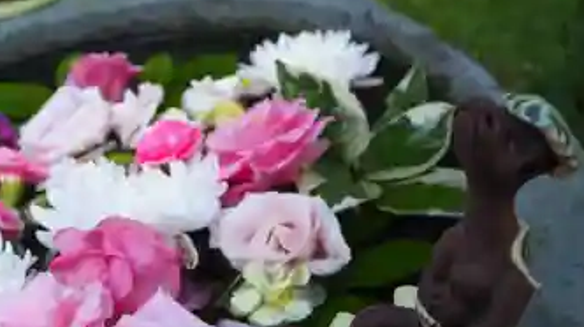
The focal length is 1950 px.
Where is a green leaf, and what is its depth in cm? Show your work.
Pixel: (408, 143)
Opposite edges: (365, 174), (452, 111)
Apparent span = √((452 − 365)² + (174 − 111)²) = 107 px
Actual span ≈ 6.1 cm
Depth = focal length × actual span / apparent span = 1950 × 6.1 / 107 = 111.2 cm
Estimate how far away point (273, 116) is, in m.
1.091
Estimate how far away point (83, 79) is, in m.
1.209
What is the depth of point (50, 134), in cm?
114.5
